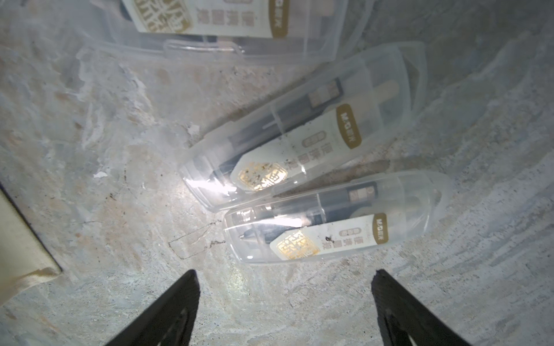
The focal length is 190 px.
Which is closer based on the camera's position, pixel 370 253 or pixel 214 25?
pixel 214 25

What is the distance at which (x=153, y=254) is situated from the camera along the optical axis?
162mm

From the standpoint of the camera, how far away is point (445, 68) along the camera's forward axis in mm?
100

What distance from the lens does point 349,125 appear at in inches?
4.05

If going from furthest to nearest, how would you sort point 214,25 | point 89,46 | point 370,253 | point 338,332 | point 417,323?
1. point 338,332
2. point 370,253
3. point 89,46
4. point 214,25
5. point 417,323

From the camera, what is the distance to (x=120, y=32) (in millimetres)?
106

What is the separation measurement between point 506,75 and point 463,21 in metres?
0.036

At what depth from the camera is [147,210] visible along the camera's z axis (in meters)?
0.146

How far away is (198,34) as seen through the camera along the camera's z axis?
90mm

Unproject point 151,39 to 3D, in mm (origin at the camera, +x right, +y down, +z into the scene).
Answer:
(-71, -67, 106)

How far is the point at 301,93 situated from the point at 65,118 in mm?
152

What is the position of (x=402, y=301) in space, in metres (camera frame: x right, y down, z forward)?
(0.047, 0.047, 0.075)

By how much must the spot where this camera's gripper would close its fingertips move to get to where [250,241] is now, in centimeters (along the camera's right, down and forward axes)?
(-2.2, -0.5, 4.0)

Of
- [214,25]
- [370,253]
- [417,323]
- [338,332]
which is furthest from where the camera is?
[338,332]

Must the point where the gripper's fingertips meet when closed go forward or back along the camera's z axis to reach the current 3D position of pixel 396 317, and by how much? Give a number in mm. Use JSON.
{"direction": "back", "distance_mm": 17}

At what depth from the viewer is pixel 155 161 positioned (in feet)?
0.431

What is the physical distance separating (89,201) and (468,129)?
25.9cm

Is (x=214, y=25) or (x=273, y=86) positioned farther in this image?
(x=273, y=86)

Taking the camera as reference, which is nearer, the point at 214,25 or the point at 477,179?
the point at 214,25

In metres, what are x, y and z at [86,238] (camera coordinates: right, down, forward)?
(-0.161, 0.052, 0.161)

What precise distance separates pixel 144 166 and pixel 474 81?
0.662ft

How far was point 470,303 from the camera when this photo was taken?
156mm

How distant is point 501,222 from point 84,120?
0.919 ft

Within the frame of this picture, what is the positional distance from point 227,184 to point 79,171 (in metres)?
0.111

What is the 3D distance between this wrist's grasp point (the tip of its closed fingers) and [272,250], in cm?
3.6

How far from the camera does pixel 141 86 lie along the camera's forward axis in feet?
0.377

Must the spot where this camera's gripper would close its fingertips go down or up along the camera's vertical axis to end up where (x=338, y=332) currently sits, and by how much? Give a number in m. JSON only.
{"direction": "down", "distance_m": 0.089}
